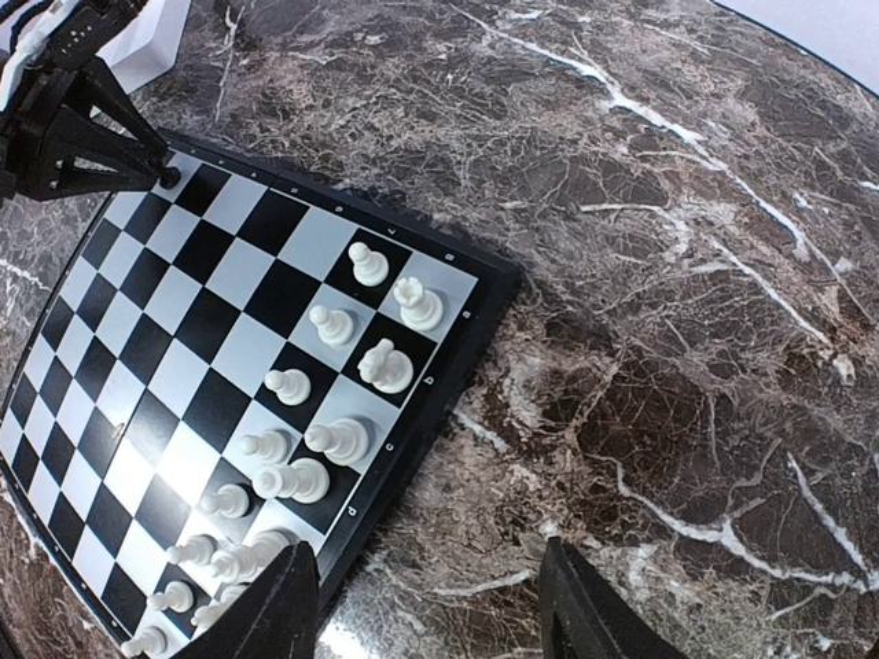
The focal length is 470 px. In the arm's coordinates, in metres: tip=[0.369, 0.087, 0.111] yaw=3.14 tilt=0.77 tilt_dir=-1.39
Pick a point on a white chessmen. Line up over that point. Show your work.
White chessmen: pixel (386, 370)
Where the gripper would land: (471, 524)
Offset right in the picture: about -0.028 m
Offset up in the picture: about 0.061 m
Picture right, in the arm's axes = (cos(yaw), sin(yaw)) = (cos(3.14), sin(3.14)) = (-1.000, 0.002)
Picture up, in the arm's axes = (-sin(yaw), cos(yaw)) = (-0.002, -1.000)
Move = offset right * picture right + offset up * picture up = -0.028 * (-1.000, 0.002) + 0.061 * (-0.002, -1.000) = (0.028, -0.061) m
New position = tip + move = (0.369, 0.087) + (0.028, -0.061) = (0.397, 0.026) m
Distance to move = sqrt(0.028^2 + (-0.061)^2) = 0.067 m
Lined up before the move (within 0.02 m)? 0.067 >= 0.02, so no
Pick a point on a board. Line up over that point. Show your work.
Board: pixel (187, 291)
Where the gripper would land: (471, 524)
Offset right in the picture: about -0.147 m
Offset up in the picture: about 0.112 m
Picture right, in the arm's axes = (cos(yaw), sin(yaw)) = (cos(3.14), sin(3.14)) = (-1.000, 0.002)
Picture up, in the arm's axes = (-sin(yaw), cos(yaw)) = (-0.002, -1.000)
Move = offset right * picture right + offset up * picture up = -0.147 * (-1.000, 0.002) + 0.112 * (-0.002, -1.000) = (0.147, -0.112) m
New position = tip + move = (0.369, 0.087) + (0.147, -0.112) = (0.516, -0.025) m
Distance to move = sqrt(0.147^2 + (-0.112)^2) = 0.185 m
Lined up before the move (within 0.02 m)? 0.185 >= 0.02, so no
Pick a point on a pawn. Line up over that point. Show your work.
Pawn: pixel (371, 264)
Where the gripper would land: (471, 524)
Offset right in the picture: about -0.038 m
Offset up in the picture: about 0.110 m
Picture right, in the arm's axes = (cos(yaw), sin(yaw)) = (cos(3.14), sin(3.14)) = (-1.000, 0.002)
Picture up, in the arm's axes = (-sin(yaw), cos(yaw)) = (-0.002, -1.000)
Move = offset right * picture right + offset up * picture up = -0.038 * (-1.000, 0.002) + 0.110 * (-0.002, -1.000) = (0.038, -0.110) m
New position = tip + move = (0.369, 0.087) + (0.038, -0.110) = (0.407, -0.023) m
Distance to move = sqrt(0.038^2 + (-0.110)^2) = 0.116 m
Lined up before the move (within 0.02 m)? 0.116 >= 0.02, so no
